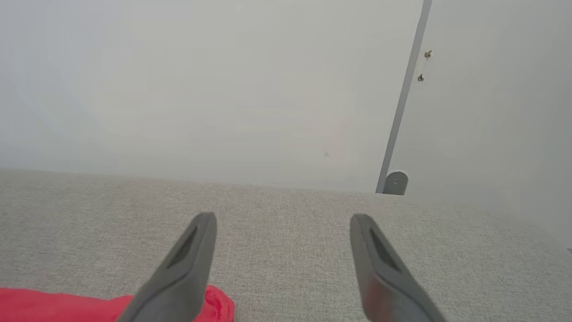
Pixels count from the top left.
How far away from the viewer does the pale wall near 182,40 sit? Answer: 49.7 cm
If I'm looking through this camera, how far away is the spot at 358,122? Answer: 56.0 cm
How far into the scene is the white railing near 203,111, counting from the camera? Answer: I don't see the white railing anywhere in the frame.
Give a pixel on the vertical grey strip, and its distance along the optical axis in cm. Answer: 409,75, 52.8 cm
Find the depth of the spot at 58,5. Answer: 47.0 cm
